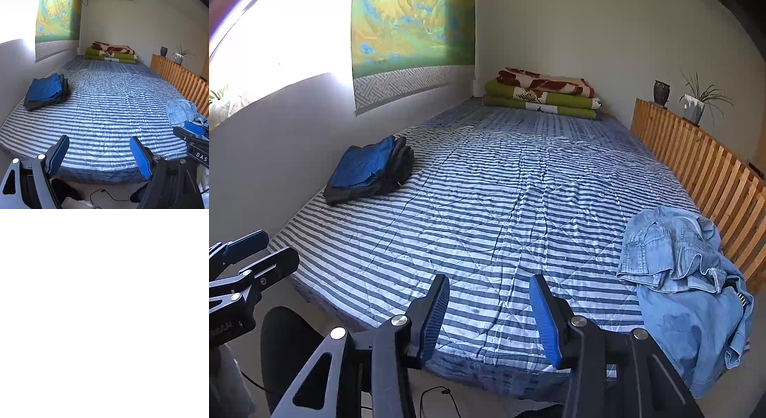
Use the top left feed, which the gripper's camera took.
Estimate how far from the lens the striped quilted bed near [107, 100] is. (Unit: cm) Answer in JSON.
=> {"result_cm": 58}
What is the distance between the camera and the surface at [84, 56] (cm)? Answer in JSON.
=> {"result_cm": 154}
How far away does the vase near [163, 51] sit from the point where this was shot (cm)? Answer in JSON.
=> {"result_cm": 124}
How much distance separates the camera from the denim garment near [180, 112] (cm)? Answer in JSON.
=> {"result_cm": 45}
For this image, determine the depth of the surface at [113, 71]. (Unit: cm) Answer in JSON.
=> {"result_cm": 105}
